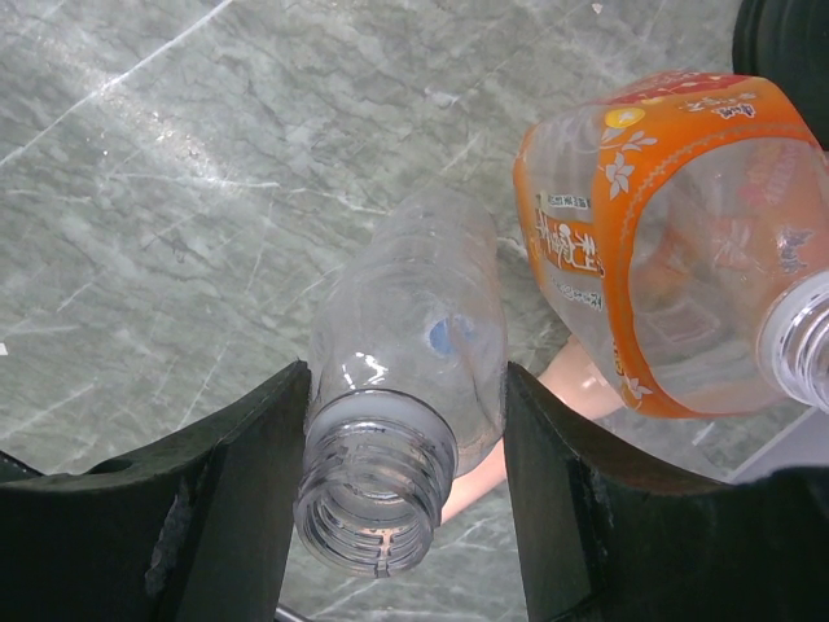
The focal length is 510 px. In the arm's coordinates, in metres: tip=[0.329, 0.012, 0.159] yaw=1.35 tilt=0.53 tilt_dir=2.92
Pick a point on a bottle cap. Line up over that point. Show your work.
Bottle cap: pixel (781, 35)
Where the gripper would land: (405, 371)
Error right in the picture ≈ 0.171 m
Error up in the picture ≈ 0.107 m
Picture right, in the arm's axes = (cos(yaw), sin(yaw)) = (cos(1.35), sin(1.35)) = (0.219, 0.976)
Picture up, in the arm's axes = (-sin(yaw), cos(yaw)) = (-0.976, 0.219)
Move = error right × picture right + error up × picture up = 0.171 × (0.219, 0.976) + 0.107 × (-0.976, 0.219) = (-0.067, 0.190) m
Target = tip + move = (0.329, 0.012) + (-0.067, 0.190) = (0.262, 0.202) m
Distance to move = √((-0.067)² + 0.190²) = 0.201 m
Lined up to begin with (within 0.02 m)? 0.201 ≥ 0.02, so no
